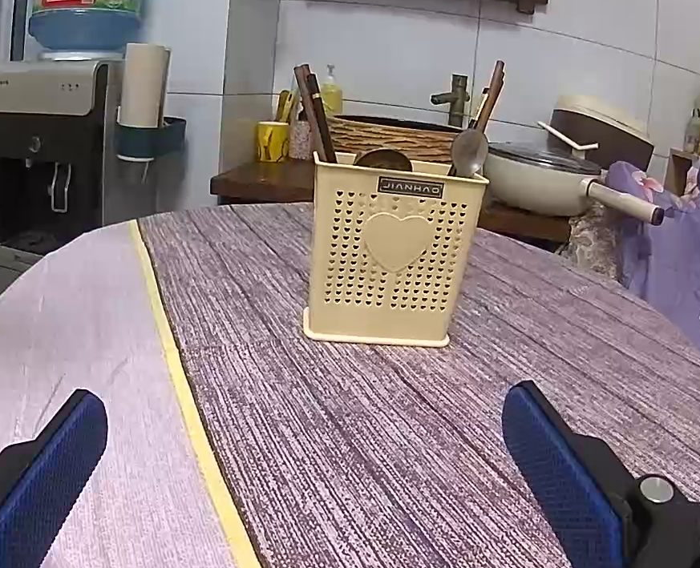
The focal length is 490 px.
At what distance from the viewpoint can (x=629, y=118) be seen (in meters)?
1.12

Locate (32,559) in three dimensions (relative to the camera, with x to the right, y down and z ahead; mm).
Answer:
(-54, 51, 64)

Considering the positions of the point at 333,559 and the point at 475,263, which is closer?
the point at 333,559

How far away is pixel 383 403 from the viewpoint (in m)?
0.35

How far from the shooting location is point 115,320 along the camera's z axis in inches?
15.68

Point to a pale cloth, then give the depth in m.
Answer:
[125, 479], 0.242 m

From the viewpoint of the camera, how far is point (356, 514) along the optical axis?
0.816 feet

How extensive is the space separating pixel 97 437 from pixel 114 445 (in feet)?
0.64

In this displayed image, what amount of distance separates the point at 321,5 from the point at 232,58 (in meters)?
0.43

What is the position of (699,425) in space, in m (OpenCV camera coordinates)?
(0.309, 0.129, 0.338)

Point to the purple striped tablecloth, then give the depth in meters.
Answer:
(382,472), 0.283 meters

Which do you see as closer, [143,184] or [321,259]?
[321,259]

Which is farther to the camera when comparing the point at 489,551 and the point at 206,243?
the point at 206,243

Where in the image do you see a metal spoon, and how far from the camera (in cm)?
(469,151), 40.5 cm

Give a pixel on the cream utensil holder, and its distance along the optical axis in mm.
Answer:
(393, 252), 398 mm

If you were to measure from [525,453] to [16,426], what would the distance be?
0.976 ft

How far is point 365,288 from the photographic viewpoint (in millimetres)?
411

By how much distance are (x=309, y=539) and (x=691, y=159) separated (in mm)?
1471

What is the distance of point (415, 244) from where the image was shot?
0.40 m

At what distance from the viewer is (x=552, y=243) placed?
100.5 centimetres

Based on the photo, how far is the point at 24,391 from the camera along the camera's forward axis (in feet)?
0.94
